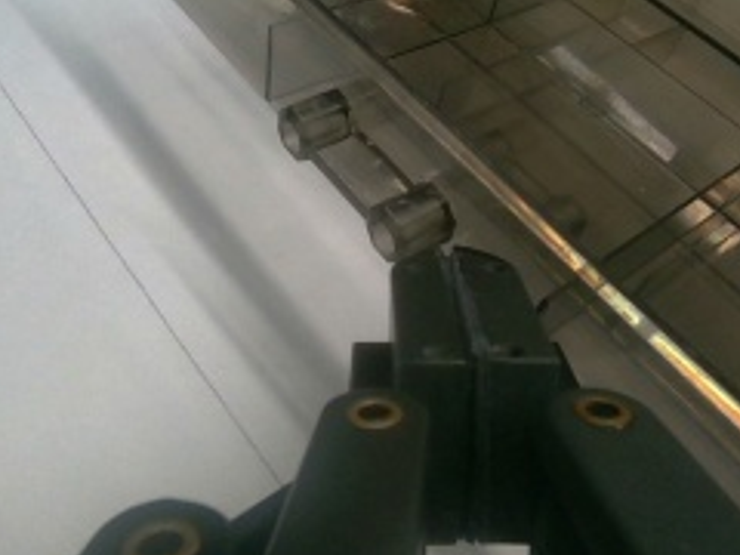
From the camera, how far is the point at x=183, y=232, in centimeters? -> ~16.1 centimeters
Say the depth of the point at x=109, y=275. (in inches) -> ~6.0 inches
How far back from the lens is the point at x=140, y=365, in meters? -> ~0.140 meters
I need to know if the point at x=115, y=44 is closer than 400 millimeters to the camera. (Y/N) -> Y
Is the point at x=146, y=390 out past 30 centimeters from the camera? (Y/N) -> N
